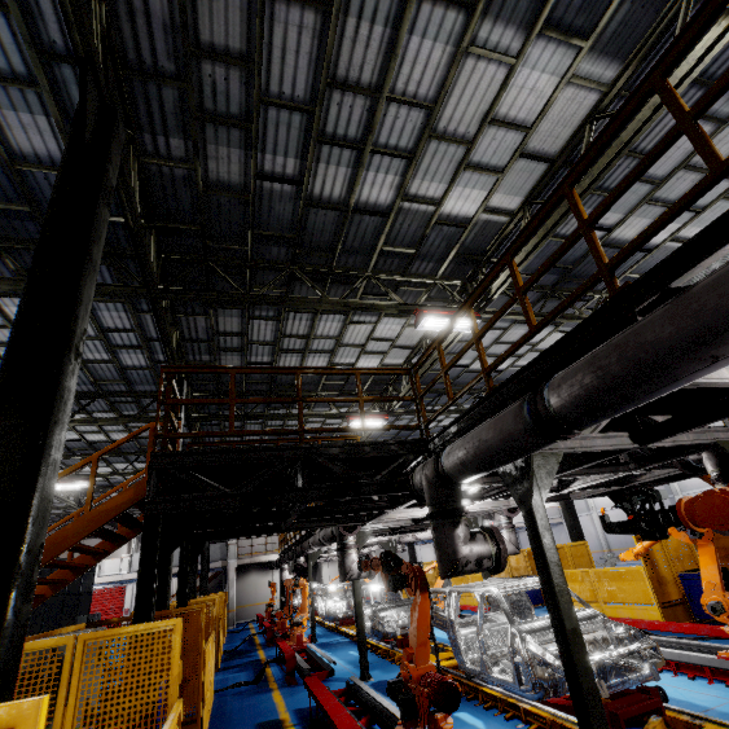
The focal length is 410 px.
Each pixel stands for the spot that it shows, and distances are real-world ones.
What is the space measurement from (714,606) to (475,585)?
4.01 metres

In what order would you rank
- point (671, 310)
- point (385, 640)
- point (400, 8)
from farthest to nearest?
point (385, 640) > point (400, 8) > point (671, 310)

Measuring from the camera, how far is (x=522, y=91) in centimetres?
679

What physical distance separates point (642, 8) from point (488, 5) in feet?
7.66

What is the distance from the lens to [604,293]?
1263cm

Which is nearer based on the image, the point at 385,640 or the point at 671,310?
the point at 671,310

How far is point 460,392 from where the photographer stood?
5707 mm

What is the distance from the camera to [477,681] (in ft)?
25.4

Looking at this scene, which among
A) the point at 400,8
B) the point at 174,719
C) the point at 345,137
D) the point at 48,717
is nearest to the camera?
the point at 174,719

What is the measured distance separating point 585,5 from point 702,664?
10540mm

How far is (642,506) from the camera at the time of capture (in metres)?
2.15

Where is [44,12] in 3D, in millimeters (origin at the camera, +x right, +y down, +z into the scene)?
(-3974, -4391, 5323)

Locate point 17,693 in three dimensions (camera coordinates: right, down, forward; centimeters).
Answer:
(-331, 314, 408)

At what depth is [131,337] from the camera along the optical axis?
12.0 m

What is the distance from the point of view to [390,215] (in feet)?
29.0

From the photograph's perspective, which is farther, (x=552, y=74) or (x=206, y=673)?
(x=206, y=673)

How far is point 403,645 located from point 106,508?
9462 mm

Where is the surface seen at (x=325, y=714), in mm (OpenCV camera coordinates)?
(-582, 5337, 6348)

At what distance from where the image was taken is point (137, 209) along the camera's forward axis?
6.91m

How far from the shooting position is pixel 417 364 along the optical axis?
711cm

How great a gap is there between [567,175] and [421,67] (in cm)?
387

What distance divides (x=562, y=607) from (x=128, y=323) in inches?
459

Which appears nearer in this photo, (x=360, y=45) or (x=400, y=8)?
(x=400, y=8)
